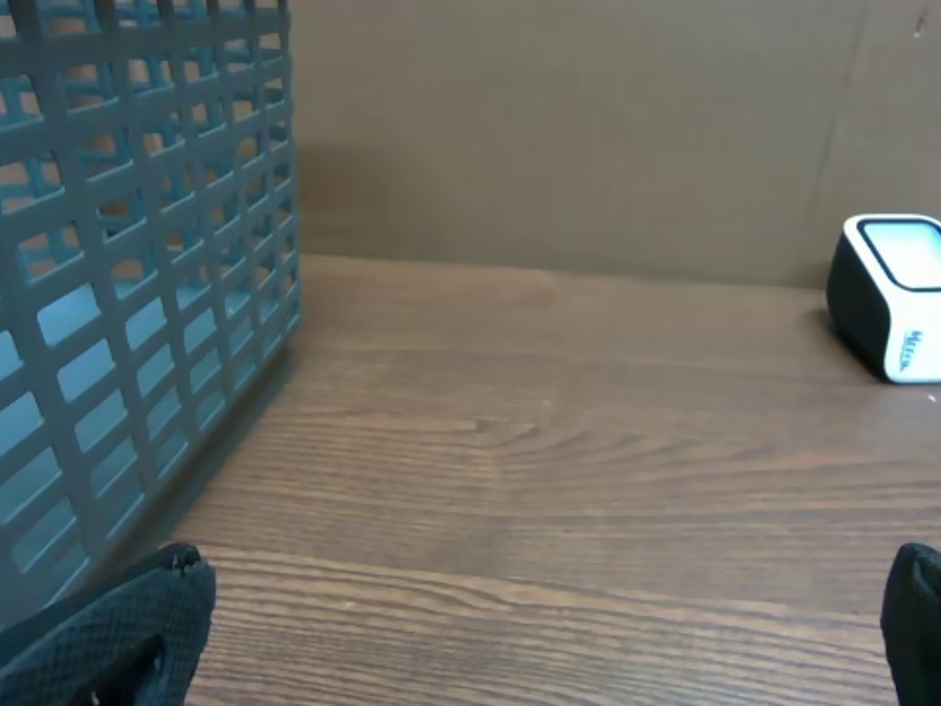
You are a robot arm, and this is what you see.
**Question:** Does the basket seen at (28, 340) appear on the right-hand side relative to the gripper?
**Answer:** nope

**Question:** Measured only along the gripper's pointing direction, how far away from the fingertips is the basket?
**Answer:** 4.4 inches

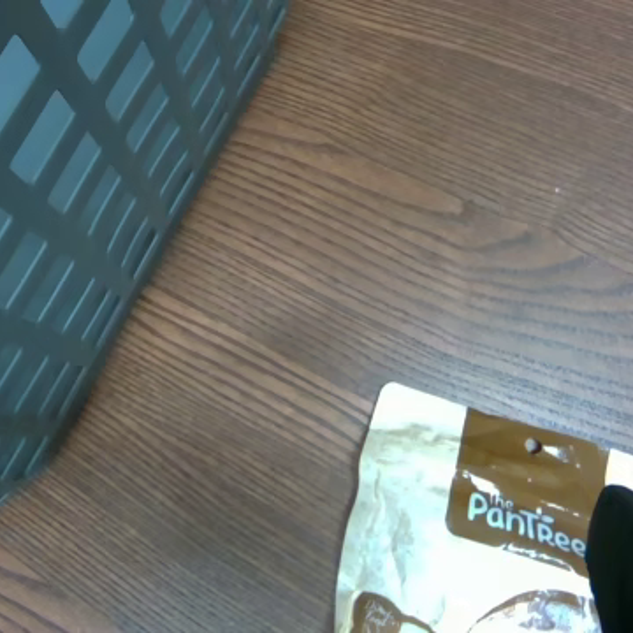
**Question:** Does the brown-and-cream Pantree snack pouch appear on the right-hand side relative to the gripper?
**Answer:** yep

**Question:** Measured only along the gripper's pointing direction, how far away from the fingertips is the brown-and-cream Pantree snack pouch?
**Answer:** 5.2 inches

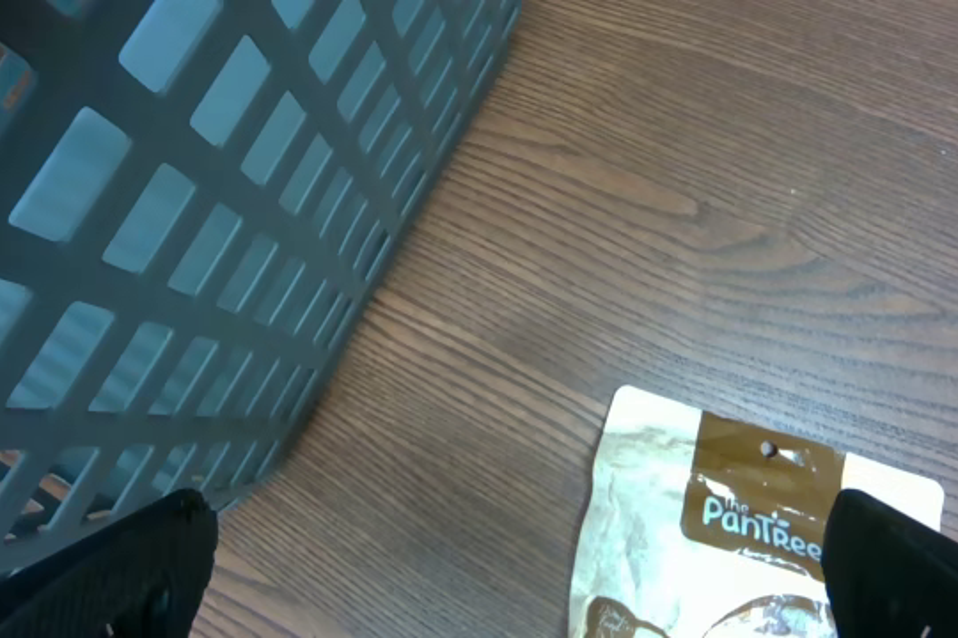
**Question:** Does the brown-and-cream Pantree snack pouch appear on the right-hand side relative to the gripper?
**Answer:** yep

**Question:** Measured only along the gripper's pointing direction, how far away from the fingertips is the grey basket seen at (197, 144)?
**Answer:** 2.9 inches

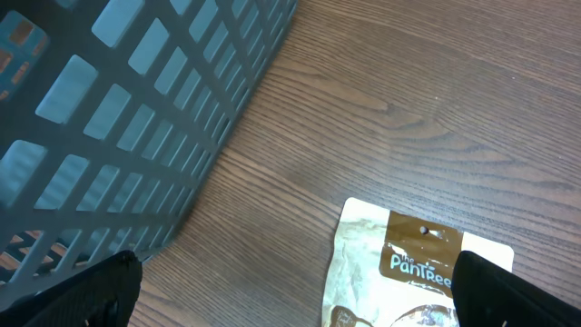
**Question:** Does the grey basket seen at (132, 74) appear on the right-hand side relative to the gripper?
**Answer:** nope

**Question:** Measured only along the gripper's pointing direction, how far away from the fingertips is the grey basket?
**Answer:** 2.9 inches

